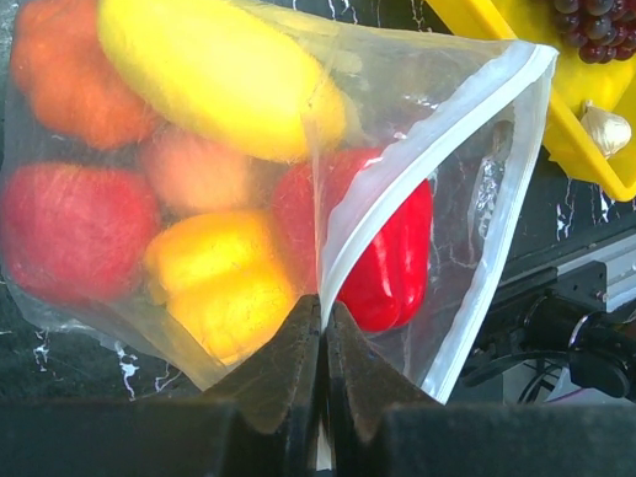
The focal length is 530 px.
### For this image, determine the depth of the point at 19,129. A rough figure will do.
276 mm

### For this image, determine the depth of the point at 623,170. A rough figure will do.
469 mm

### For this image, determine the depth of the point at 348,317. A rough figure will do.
125 mm

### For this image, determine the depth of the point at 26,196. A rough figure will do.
249 mm

